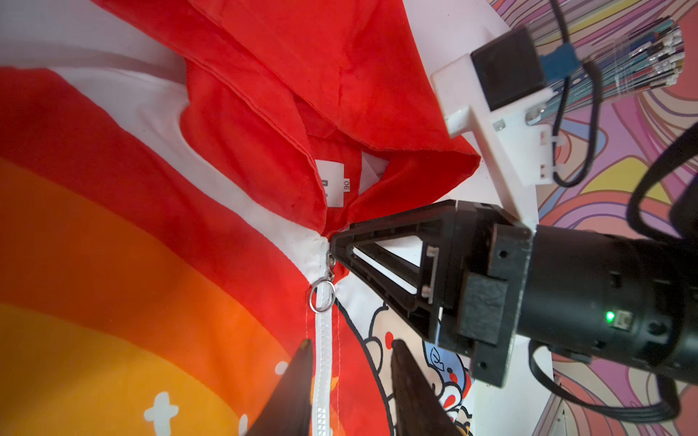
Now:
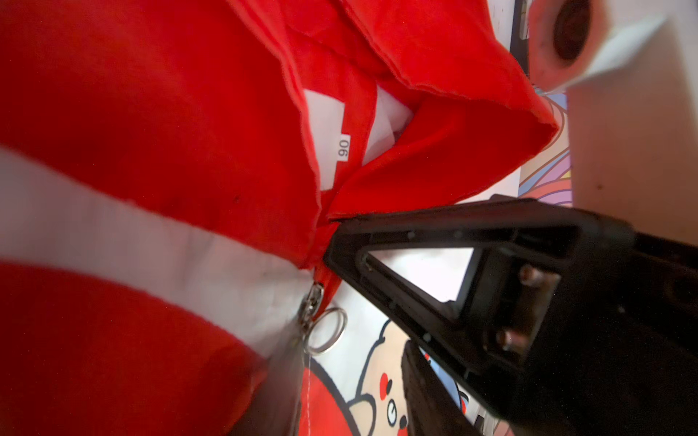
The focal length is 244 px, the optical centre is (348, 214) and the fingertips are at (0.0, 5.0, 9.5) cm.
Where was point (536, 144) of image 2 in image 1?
[467, 168]
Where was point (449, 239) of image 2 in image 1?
[389, 234]
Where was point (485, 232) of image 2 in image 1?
[405, 228]
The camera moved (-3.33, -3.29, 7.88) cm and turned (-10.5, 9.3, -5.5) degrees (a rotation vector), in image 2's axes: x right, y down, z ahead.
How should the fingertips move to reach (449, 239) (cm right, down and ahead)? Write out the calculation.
Match in image 1: (389, 234)
Lens distortion: small
Without the rotation = (389, 234) rotated by (10.5, -9.3, 5.5) degrees = (349, 191)
Shift in x = 349 - 449 = -100 px
Pixels from centre = 349 - 348 = 1 px
Depth = (focal length * move right - pixels from centre * move ahead) / shift = (244 * (-3.33) - 1 * 7.88) / (-100) = (-812.52 - 7.88) / (-100) = -820.4 / (-100) = 8.2 cm
Right of the camera = (x - centre x) * depth / focal length = (449 - 348) * 8.2 / 244 = 3.4 cm
Down from the camera = (y - centre y) * depth / focal length = (239 - 214) * 8.2 / 244 = 0.8 cm
Offset = (right, down, depth) - fingertips = (3.4, 0.8, 8.2) - (0.0, 5.0, 9.5) = (3.4, -4.2, -1.3) cm
Between the fingers? no
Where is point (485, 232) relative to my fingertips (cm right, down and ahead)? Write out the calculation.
Match in image 1: (405, 228)
Lens distortion: small
Without the rotation = (405, 228) rotated by (10.5, -9.3, 5.5) degrees = (365, 187)
Shift in x = 365 - 485 = -120 px
Pixels from centre = 365 - 348 = 17 px
Depth = (focal length * move right - pixels from centre * move ahead) / shift = (244 * (-3.33) - 17 * 7.88) / (-120) = (-812.52 - 133.96) / (-120) = -946.48 / (-120) = 7.9 cm
Right of the camera = (x - centre x) * depth / focal length = (485 - 348) * 7.9 / 244 = 4.4 cm
Down from the camera = (y - centre y) * depth / focal length = (232 - 214) * 7.9 / 244 = 0.6 cm
Offset = (right, down, depth) - fingertips = (4.4, 0.6, 7.9) - (0.0, 5.0, 9.5) = (4.4, -4.4, -1.6) cm
Between the fingers? no
